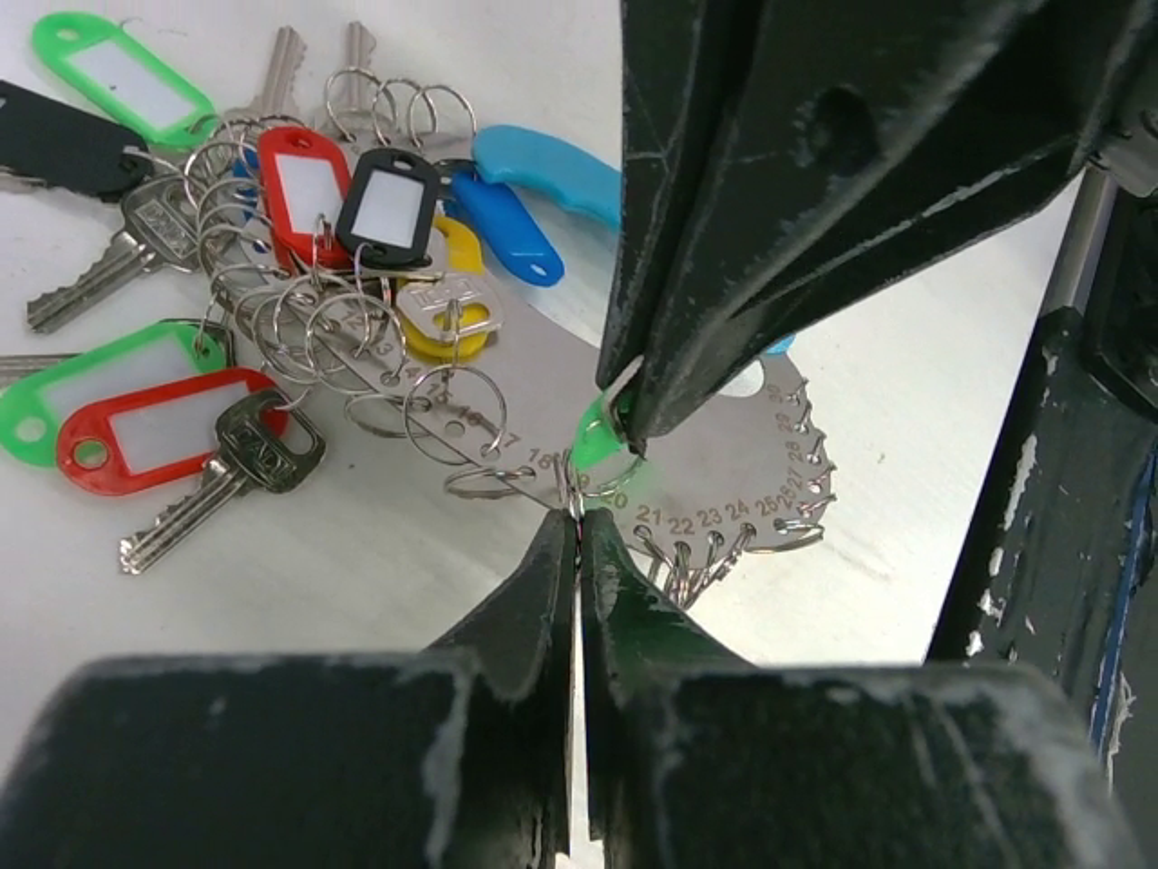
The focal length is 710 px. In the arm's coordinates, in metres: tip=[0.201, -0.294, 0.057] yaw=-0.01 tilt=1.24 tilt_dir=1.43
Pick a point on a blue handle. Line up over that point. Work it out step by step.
Blue handle: pixel (493, 209)
Going straight down, the gripper lands at: (521, 559)
Gap right in the image ≈ -0.015 m
Gap up in the image ≈ 0.101 m
Image right, in the arm's axes = (cos(yaw), sin(yaw)) = (cos(-0.01), sin(-0.01)) = (1.000, -0.010)
Image up, in the arm's axes = (-sin(yaw), cos(yaw)) = (0.010, 1.000)
Move = gap right × image right + gap up × image up = -0.015 × (1.000, -0.010) + 0.101 × (0.010, 1.000) = (-0.014, 0.101) m
Target = tip + move = (0.201, -0.294) + (-0.014, 0.101) = (0.187, -0.193) m
Length of the move = √((-0.014)² + 0.101²) = 0.102 m
Lined up to begin with (within 0.02 m)? 0.102 ≥ 0.02, so no
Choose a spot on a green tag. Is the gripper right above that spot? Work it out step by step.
Green tag: pixel (82, 46)
Going straight down, the gripper lands at: (521, 559)
Gap right in the image ≈ -0.125 m
Gap up in the image ≈ 0.128 m
Image right, in the arm's axes = (cos(yaw), sin(yaw)) = (cos(-0.01), sin(-0.01)) = (1.000, -0.010)
Image up, in the arm's axes = (-sin(yaw), cos(yaw)) = (0.010, 1.000)
Move = gap right × image right + gap up × image up = -0.125 × (1.000, -0.010) + 0.128 × (0.010, 1.000) = (-0.124, 0.129) m
Target = tip + move = (0.201, -0.294) + (-0.124, 0.129) = (0.077, -0.165) m
Length of the move = √((-0.124)² + 0.129²) = 0.179 m
Lined up (within 0.02 m)? 0.179 ≥ 0.02, so no
